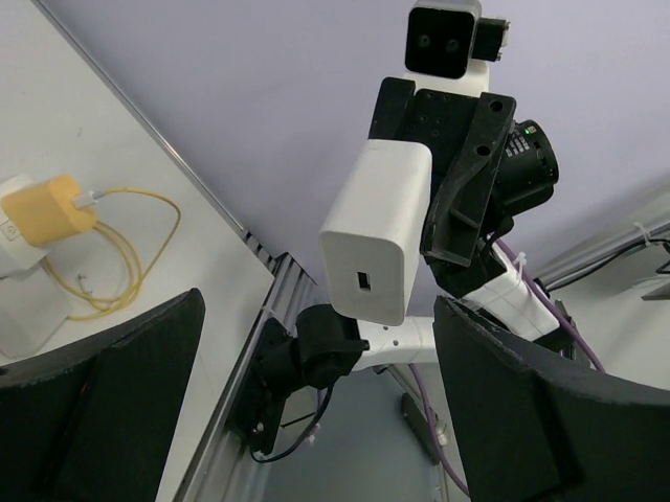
Prompt: Is the sign of range_to(the yellow boxy plastic plug @ (x=43, y=211)) minus range_to(the white socket block @ (x=371, y=232)) positive or negative?
Response: positive

Prompt: Suppose the yellow boxy plastic plug @ (x=43, y=211) gets nudged to the right in the picture; would it end up more centred?
Response: yes

Prompt: In a mirror-image copy of the picture, is the white socket block @ (x=371, y=232) farther right than the yellow boxy plastic plug @ (x=43, y=211)?
Response: no

